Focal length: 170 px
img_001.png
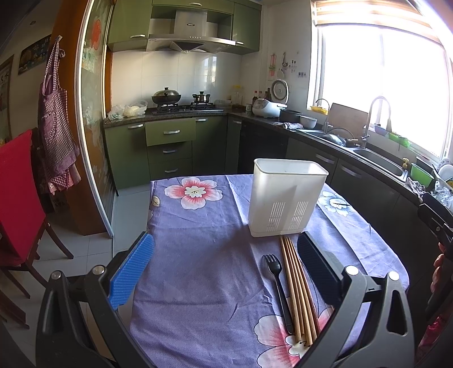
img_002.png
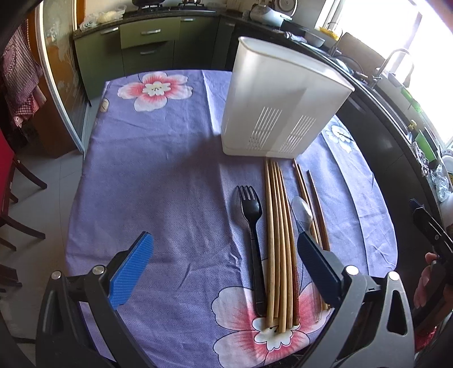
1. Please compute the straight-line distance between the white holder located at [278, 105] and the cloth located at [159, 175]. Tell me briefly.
Just about 17 cm.
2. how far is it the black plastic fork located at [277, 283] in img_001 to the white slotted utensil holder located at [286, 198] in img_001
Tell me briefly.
Estimated: 16 cm.
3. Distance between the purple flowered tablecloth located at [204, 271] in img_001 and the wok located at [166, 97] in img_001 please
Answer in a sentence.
It comes to 173 cm.
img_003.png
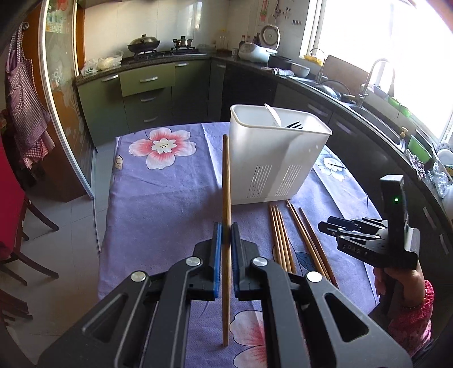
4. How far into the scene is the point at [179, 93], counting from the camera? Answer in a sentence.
It's roughly 147 cm from the lens.
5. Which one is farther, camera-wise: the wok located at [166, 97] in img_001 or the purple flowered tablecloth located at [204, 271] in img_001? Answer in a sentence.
The more distant is the wok.
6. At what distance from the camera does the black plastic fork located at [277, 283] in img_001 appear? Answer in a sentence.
It's about 26 cm away.
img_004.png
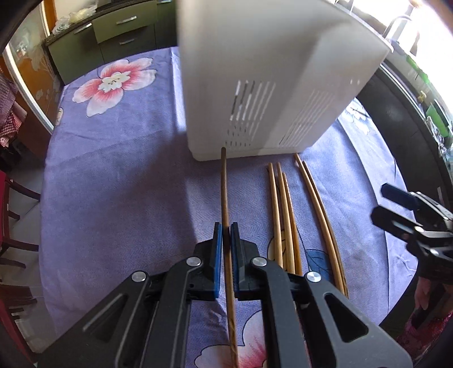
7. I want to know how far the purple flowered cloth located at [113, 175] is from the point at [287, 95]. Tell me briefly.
roughly 17 cm
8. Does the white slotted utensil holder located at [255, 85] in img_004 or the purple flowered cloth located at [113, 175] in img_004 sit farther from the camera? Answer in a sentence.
The purple flowered cloth is further.
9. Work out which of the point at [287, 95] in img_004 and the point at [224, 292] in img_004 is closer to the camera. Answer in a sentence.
The point at [287, 95] in img_004 sits closer.
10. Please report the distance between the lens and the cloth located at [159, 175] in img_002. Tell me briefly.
About 22 cm from the camera.
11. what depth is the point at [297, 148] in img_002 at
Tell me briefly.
Maybe 25 cm.
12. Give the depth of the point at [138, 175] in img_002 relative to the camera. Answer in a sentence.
The point at [138, 175] in img_002 sits about 21 cm away.
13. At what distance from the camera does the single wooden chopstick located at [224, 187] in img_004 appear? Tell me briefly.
About 14 cm.
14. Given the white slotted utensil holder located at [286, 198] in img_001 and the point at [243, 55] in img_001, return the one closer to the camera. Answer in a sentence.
The white slotted utensil holder located at [286, 198] in img_001 is in front.
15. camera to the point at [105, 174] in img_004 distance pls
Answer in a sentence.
I'd estimate 15 cm.
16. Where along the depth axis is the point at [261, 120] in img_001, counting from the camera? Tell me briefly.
Maybe 139 cm.
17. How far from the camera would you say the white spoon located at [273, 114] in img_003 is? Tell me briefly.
23 cm from the camera.
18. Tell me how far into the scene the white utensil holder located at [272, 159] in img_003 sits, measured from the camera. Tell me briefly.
Roughly 23 cm from the viewpoint.
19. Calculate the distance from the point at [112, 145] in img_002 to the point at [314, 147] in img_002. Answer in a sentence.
That's roughly 37 cm.
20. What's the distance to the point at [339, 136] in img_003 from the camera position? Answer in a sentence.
The point at [339, 136] in img_003 sits about 70 cm away.
